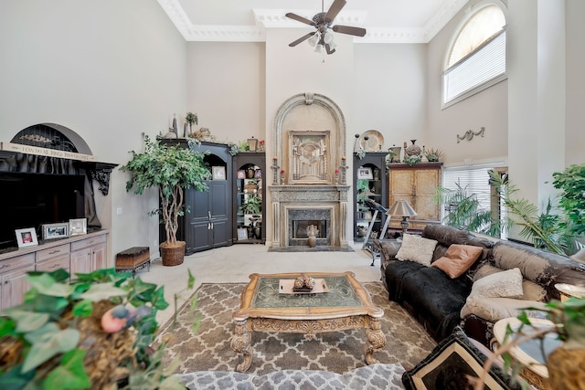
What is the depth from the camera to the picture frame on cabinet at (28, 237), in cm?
236.3
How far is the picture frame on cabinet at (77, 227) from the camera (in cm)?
297.0
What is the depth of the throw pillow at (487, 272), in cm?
232.6
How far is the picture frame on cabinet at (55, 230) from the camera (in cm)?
269.5
